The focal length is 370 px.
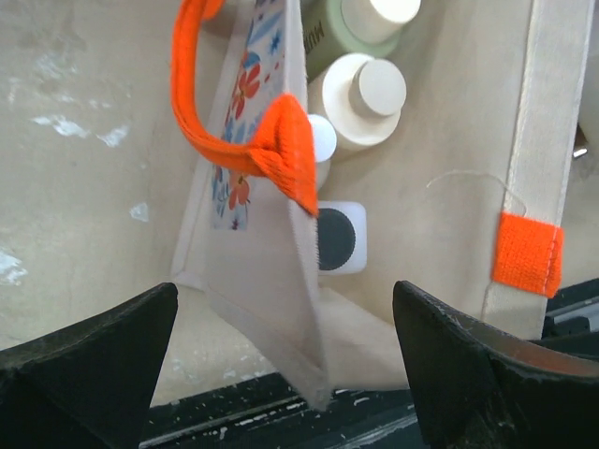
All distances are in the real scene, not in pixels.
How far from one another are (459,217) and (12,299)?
1.126 feet

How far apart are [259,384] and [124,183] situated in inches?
9.29

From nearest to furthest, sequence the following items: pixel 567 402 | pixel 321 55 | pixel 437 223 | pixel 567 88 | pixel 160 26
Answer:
pixel 567 402 → pixel 567 88 → pixel 437 223 → pixel 321 55 → pixel 160 26

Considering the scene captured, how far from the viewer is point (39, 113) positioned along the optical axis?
298 millimetres

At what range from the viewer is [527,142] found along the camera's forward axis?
19.9cm

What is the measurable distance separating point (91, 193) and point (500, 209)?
0.314 metres

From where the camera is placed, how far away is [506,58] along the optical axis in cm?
21.3

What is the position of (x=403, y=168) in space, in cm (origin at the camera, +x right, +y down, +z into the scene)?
(7.5, -4.5, 27.5)

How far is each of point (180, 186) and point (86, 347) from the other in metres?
0.274

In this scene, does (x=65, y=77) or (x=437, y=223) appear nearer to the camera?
(x=437, y=223)

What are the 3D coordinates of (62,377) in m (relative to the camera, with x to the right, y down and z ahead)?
(-0.050, 0.031, 0.075)

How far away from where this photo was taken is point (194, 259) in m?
0.343

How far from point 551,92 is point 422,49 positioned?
0.361 feet

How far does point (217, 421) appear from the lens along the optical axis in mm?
353

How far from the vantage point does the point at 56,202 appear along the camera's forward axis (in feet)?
0.990

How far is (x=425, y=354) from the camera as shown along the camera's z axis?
11.1 centimetres

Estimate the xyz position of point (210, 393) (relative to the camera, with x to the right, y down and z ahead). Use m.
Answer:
(-0.091, 0.161, 0.352)

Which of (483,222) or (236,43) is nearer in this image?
(483,222)

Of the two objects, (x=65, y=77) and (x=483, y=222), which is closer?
(x=483, y=222)

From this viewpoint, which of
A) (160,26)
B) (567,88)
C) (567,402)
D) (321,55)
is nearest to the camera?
(567,402)

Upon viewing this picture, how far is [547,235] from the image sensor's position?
18.9cm

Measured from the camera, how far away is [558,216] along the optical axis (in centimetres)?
19.1

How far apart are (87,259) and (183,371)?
13.4 cm
